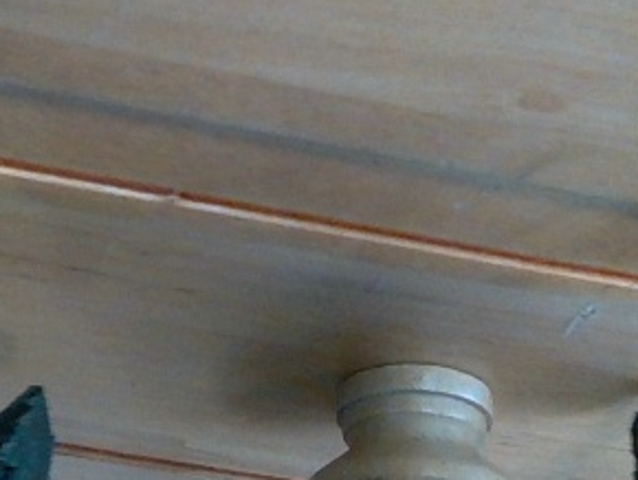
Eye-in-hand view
[request] Need depth of pixel (58, 399) from the camera. Answer in mm.
[reply] about 112mm
[request] How far would I have to move to get from pixel (58, 399) to pixel (238, 324) in a straight line, in mm?
[reply] about 34mm
[request] From the viewpoint of this shot, is pixel (500, 304) under 40mm away?
[reply] nope
